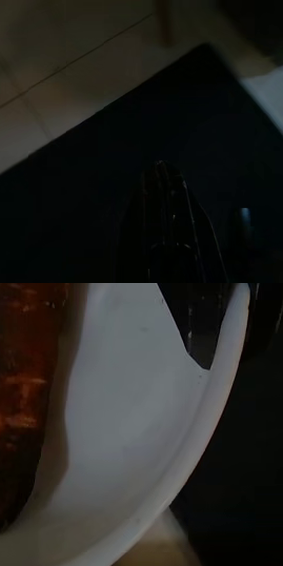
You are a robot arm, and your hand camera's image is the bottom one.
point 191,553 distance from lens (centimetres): 77.5
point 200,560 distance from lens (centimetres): 77.9
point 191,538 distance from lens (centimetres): 76.5
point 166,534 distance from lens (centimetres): 76.7
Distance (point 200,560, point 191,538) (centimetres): 5.0
